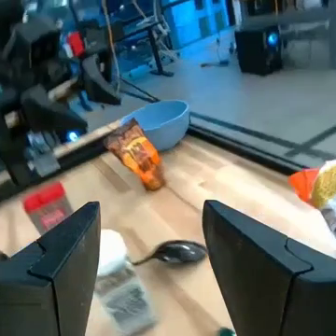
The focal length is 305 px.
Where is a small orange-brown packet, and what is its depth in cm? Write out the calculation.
Position in the image: (138, 153)
Endpoints: (119, 132), (163, 185)
Apparent size = sqrt((163 - 119)**2 + (185 - 132)**2) = 69 px
Physical size ~ 11.9 cm
Distance from the camera = focal length * physical size / apparent size = 305 * 11.9 / 69 = 52.6 cm
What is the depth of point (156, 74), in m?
5.038
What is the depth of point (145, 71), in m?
5.024
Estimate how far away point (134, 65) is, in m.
4.920
